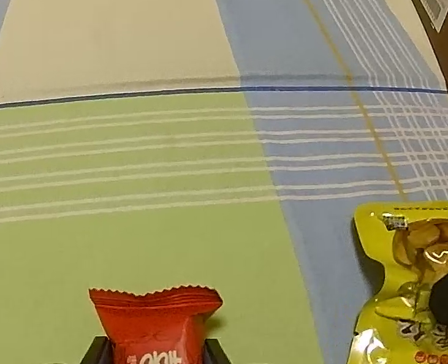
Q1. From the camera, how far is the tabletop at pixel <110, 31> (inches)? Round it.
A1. 11 in

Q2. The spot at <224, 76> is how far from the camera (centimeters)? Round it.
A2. 26 cm

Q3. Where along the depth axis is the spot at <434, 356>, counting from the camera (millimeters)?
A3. 155 mm

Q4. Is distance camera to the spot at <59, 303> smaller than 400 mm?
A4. yes

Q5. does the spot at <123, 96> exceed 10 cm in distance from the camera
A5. yes

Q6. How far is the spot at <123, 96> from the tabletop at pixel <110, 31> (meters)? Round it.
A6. 0.06 m

